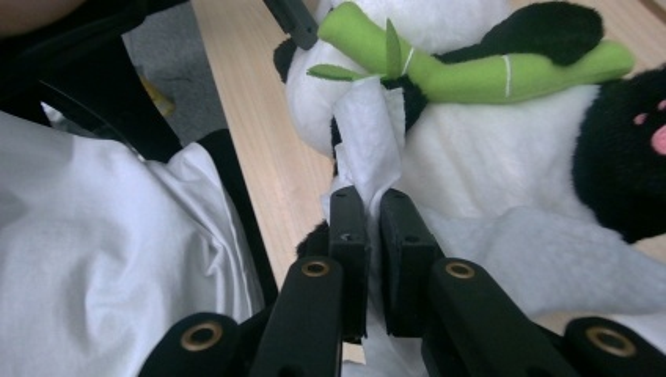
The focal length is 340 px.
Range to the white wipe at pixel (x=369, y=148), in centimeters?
10
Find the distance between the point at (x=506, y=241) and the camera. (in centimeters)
11
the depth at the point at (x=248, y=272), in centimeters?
33
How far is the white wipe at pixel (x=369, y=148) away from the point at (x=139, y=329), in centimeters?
26
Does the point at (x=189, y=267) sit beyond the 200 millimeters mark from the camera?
Yes.
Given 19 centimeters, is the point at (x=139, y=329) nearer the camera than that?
No.
